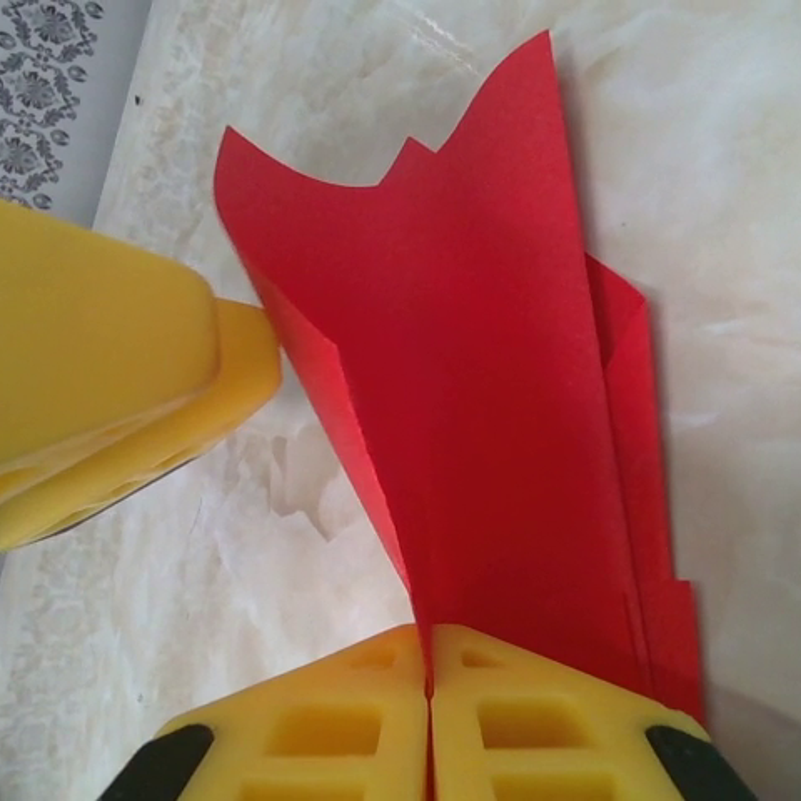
end effector tip to the folded red paper near (481, 419) distance (mm): 38
